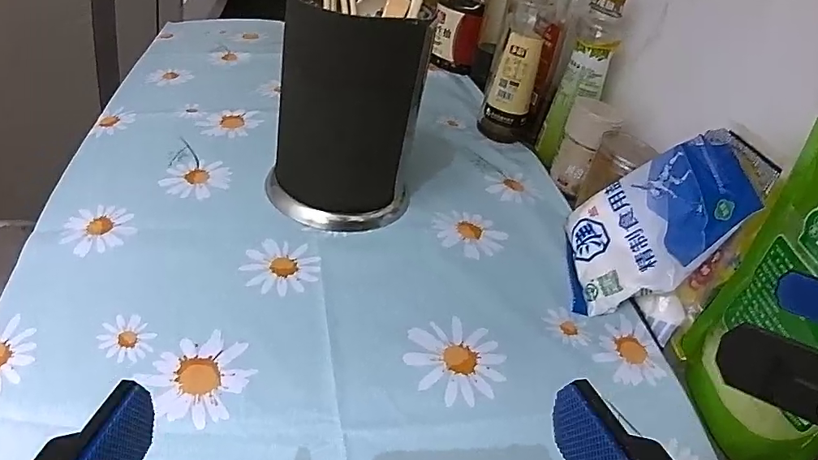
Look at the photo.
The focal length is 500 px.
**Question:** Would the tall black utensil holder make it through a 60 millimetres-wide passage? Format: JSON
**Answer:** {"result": false}

